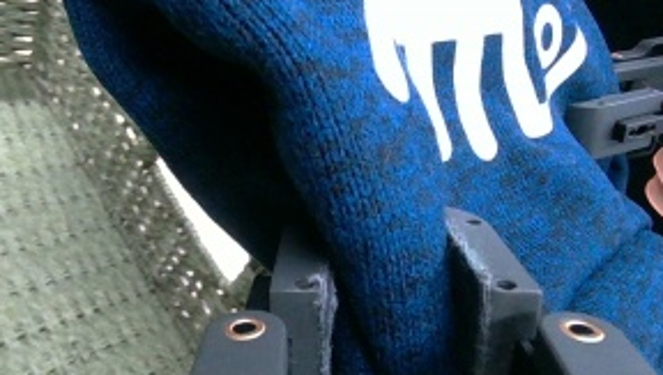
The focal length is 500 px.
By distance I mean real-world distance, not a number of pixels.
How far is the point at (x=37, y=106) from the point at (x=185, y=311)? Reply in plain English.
That's roughly 0.181m.

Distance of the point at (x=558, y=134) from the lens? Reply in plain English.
0.177m from the camera.

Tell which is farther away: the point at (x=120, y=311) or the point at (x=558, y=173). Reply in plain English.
The point at (x=120, y=311), by depth.

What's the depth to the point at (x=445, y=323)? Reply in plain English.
0.087m, roughly.

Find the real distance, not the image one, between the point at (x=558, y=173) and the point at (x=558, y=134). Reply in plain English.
Somewhere around 0.018m.

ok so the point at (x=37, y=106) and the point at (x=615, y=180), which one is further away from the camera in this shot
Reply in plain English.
I think the point at (x=37, y=106).

